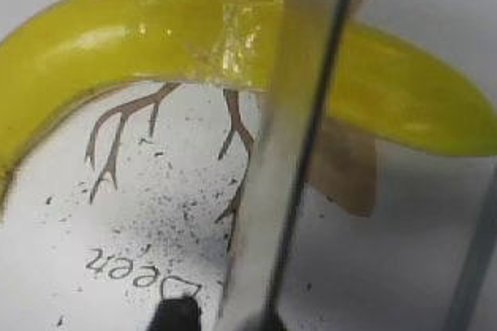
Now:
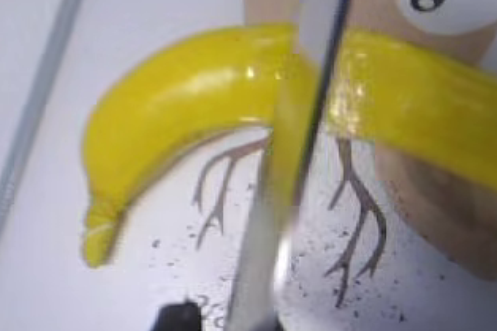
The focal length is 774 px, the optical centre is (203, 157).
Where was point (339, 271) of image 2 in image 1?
[229, 216]
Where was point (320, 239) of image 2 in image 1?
[210, 188]
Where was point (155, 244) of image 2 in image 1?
[48, 201]
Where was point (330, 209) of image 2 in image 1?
[219, 159]
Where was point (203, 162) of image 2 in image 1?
[94, 118]
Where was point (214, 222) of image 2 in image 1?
[107, 177]
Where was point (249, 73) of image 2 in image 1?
[141, 30]
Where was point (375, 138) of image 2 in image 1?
[262, 89]
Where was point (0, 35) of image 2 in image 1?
out of view
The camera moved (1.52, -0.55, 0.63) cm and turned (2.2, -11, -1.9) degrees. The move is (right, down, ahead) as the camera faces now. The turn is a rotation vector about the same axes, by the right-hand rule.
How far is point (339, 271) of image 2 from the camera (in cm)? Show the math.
Match in image 1: (229, 216)
Lens distortion: small
Corrected for the turn = (229, 216) rotated by (-2.2, 11, 1.9) degrees = (378, 251)
Shift in x = 378 − 339 = 39 px
Pixels from centre = 378 − 203 = 175 px
Depth = (focal length × move right − pixels from centre × move ahead) ÷ shift = (774 × 1.52 − 175 × 0.63) ÷ 39 = (1176.48 − 110.25) ÷ 39 = 1066.23 ÷ 39 = 27.3 cm
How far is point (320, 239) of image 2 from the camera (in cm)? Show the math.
Match in image 1: (210, 188)
Lens distortion: small
Corrected for the turn = (210, 188) rotated by (-2.2, 11, 1.9) degrees = (359, 222)
Shift in x = 359 − 320 = 39 px
Pixels from centre = 359 − 203 = 156 px
Depth = (focal length × move right − pixels from centre × move ahead) ÷ shift = (774 × 1.52 − 156 × 0.63) ÷ 39 = (1176.48 − 98.28) ÷ 39 = 1078.2 ÷ 39 = 27.6 cm
